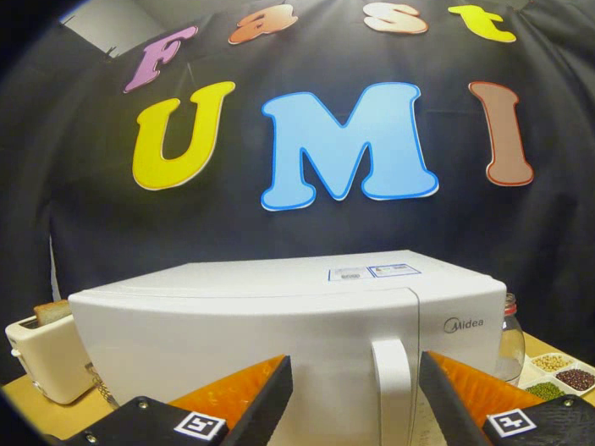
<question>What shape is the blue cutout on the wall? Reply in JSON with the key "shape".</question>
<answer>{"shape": "letter M"}</answer>
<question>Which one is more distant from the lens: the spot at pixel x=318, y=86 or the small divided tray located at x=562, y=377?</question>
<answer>In this photo, of the spot at pixel x=318, y=86 and the small divided tray located at x=562, y=377, the more distant one is the spot at pixel x=318, y=86.</answer>
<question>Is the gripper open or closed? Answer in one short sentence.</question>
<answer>The gripper is open.</answer>
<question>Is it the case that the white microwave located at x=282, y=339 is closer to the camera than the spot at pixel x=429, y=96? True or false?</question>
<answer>true</answer>
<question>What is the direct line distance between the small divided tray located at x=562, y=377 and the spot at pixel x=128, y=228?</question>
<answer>Measured in 3D, the distance from the small divided tray located at x=562, y=377 to the spot at pixel x=128, y=228 is 962 mm.</answer>
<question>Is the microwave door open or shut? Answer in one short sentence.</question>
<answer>The microwave door is shut.</answer>
